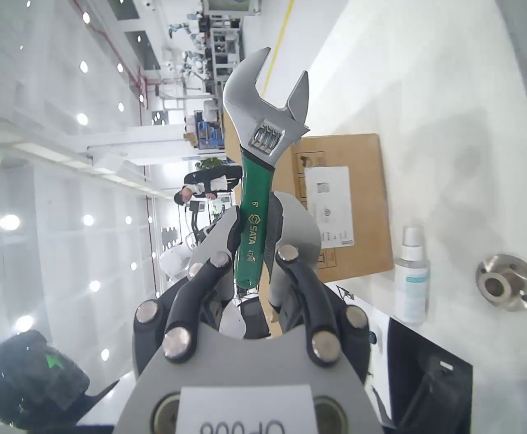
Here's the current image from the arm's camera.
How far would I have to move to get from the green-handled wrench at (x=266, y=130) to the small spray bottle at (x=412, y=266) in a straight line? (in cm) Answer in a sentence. Between the green-handled wrench at (x=266, y=130) and the small spray bottle at (x=412, y=266), the distance is 28.4 centimeters.
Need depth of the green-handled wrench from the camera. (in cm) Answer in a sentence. The photo places the green-handled wrench at a depth of 10.1 centimeters.
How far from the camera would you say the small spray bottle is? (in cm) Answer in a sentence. The estimated depth of the small spray bottle from the camera is 25.6 centimeters.
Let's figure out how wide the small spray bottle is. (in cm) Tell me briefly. The small spray bottle is roughly 4.3 centimeters across.
